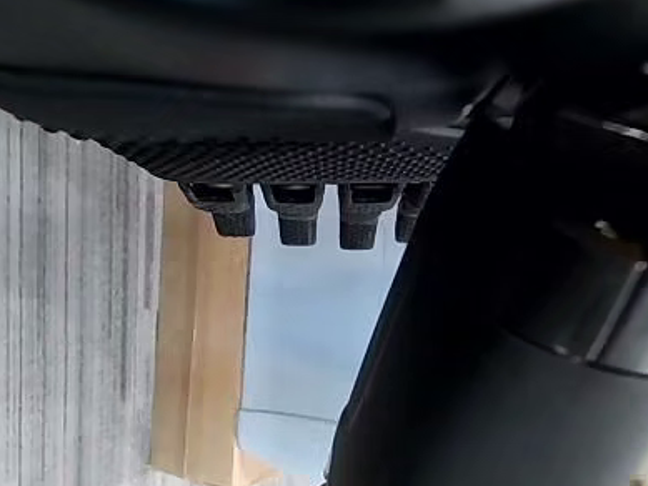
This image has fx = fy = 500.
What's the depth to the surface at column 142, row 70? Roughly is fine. about 0.06 m
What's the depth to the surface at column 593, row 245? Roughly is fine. about 0.06 m
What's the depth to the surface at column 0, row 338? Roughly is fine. about 0.65 m
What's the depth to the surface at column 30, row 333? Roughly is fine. about 0.69 m
